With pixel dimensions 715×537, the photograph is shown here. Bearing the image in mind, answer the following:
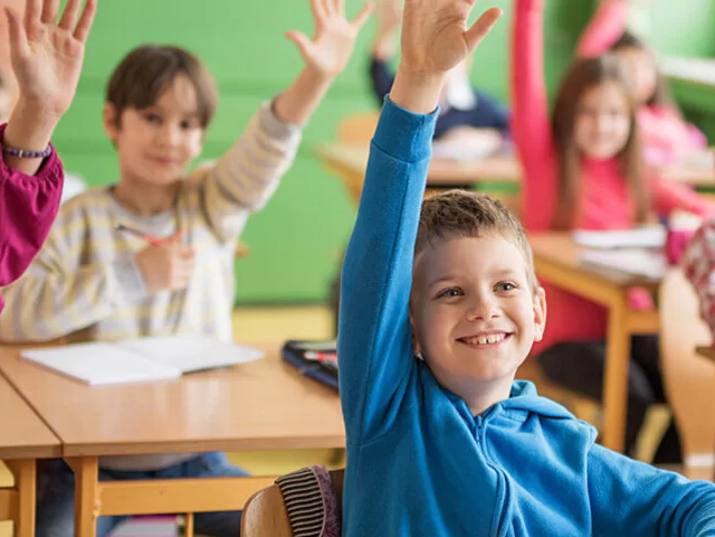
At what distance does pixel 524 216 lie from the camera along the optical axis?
416 cm

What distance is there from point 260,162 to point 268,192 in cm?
10

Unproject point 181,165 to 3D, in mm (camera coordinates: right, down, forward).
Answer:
(-316, -186, 2738)

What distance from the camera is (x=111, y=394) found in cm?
221

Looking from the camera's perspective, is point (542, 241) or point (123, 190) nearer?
point (123, 190)

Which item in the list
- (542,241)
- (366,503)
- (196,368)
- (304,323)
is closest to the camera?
(366,503)

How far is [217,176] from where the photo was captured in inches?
109

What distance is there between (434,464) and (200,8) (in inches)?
188

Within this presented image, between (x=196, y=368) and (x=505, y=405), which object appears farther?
(x=196, y=368)

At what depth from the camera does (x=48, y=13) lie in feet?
5.93

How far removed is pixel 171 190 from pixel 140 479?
624 mm

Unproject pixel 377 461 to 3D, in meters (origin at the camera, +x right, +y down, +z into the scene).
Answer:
(0.02, 0.20, 1.57)

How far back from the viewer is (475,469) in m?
1.54

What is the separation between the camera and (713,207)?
14.7 feet

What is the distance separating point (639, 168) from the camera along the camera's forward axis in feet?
13.5

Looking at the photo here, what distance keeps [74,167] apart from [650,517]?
15.7 feet

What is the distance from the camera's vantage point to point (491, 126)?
602 cm

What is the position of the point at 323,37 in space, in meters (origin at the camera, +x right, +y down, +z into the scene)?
(-0.06, -0.38, 2.51)

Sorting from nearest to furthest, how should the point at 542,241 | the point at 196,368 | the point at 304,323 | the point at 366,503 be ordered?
the point at 366,503 → the point at 196,368 → the point at 542,241 → the point at 304,323

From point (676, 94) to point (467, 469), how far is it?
5.38 m

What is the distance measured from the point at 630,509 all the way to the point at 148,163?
1373 millimetres

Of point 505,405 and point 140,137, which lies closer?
point 505,405

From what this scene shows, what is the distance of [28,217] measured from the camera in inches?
67.1
